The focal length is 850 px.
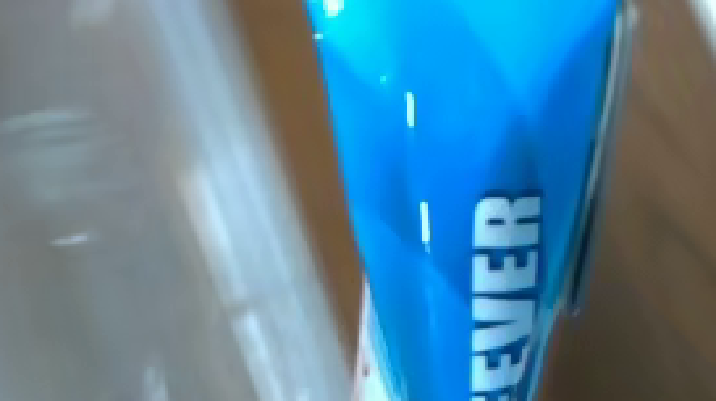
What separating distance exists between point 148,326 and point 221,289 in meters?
0.04

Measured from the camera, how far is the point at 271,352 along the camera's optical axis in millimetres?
402

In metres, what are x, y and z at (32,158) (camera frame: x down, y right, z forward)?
(-0.018, -0.141, 0.395)

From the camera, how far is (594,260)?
0.46m

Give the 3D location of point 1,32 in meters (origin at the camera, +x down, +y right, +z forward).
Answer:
(-0.074, -0.157, 0.404)

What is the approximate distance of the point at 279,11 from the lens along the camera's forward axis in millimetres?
444

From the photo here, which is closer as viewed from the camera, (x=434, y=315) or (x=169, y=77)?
(x=434, y=315)

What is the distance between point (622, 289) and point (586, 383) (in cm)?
5.8

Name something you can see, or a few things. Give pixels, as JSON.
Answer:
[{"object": "blue packet", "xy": [452, 197]}]

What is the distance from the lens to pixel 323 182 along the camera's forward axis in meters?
0.43

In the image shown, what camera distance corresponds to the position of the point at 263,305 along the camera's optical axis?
407 mm

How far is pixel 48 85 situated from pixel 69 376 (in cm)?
13.1

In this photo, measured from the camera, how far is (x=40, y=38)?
40.8 centimetres

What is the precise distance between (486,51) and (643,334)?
1.408 ft

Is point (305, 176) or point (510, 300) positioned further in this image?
point (305, 176)

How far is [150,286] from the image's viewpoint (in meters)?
0.40

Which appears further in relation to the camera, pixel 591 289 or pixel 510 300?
pixel 591 289

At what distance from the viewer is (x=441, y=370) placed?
72 millimetres
